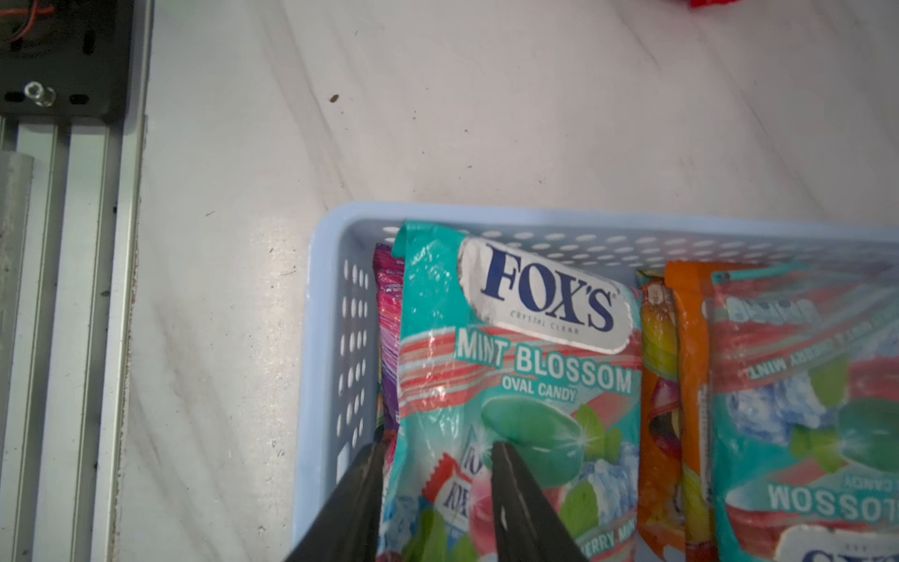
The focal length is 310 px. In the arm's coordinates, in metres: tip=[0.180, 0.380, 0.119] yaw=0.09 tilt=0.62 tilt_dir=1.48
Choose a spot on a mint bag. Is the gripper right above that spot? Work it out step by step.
Mint bag: at (511, 365)
Where the gripper would land: (432, 440)
Gap right in the image ≈ 0.033 m
Gap up in the image ≈ 0.024 m
Image right, in the arm's axes = (cos(yaw), sin(yaw)) = (cos(0.09), sin(0.09)) = (0.996, 0.090)
Image up, in the arm's axes = (-sin(yaw), cos(yaw)) = (-0.090, 0.996)
Move = gap right × image right + gap up × image up = 0.033 × (0.996, 0.090) + 0.024 × (-0.090, 0.996) = (0.031, 0.027) m
New position = tip + move = (0.180, 0.380) + (0.031, 0.027) = (0.211, 0.407) m
Length of the move = √(0.031² + 0.027²) = 0.041 m
Lined up (within 0.02 m)? 0.041 ≥ 0.02, so no
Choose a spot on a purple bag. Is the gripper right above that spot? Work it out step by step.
Purple bag: at (387, 312)
Where the gripper would land: (432, 440)
Gap right in the image ≈ -0.018 m
Gap up in the image ≈ 0.044 m
Image right, in the arm's axes = (cos(yaw), sin(yaw)) = (cos(0.09), sin(0.09)) = (0.996, 0.090)
Image up, in the arm's axes = (-sin(yaw), cos(yaw)) = (-0.090, 0.996)
Move = gap right × image right + gap up × image up = -0.018 × (0.996, 0.090) + 0.044 × (-0.090, 0.996) = (-0.022, 0.042) m
New position = tip + move = (0.180, 0.380) + (-0.022, 0.042) = (0.158, 0.422) m
Length of the move = √((-0.022)² + 0.042²) = 0.047 m
Lined up (within 0.02 m)? 0.047 ≥ 0.02, so no
